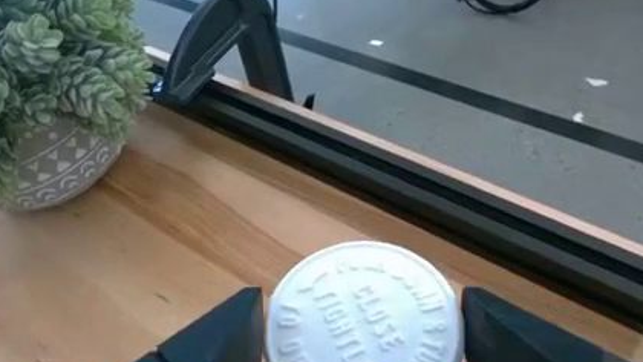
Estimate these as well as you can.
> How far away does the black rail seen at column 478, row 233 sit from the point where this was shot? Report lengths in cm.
Around 21cm.
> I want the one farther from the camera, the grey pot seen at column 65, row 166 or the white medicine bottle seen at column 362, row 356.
That would be the grey pot.
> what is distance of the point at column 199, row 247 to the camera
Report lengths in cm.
Looks like 24cm.
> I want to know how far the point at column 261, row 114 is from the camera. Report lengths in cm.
The camera is 28cm from the point at column 261, row 114.
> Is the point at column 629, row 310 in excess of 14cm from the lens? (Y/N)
Y
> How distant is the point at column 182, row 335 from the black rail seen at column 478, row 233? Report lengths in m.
Straight line: 0.16m.
